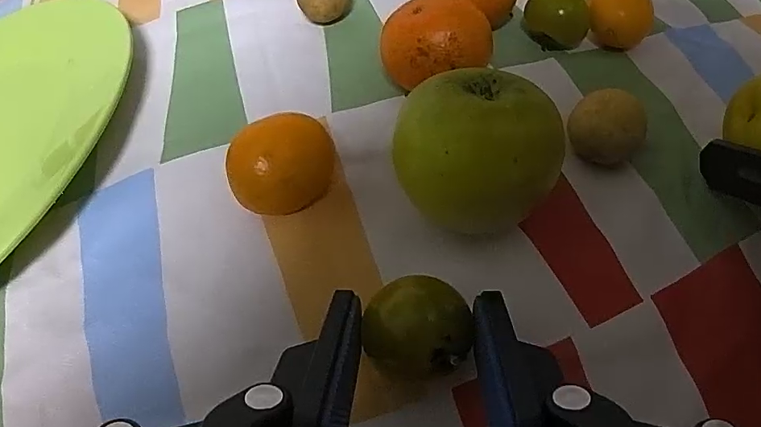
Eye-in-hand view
The width of the green apple at column 477, row 150 is 48 millimeters.
The camera sees the green apple at column 477, row 150 at a depth of 124 millimeters.
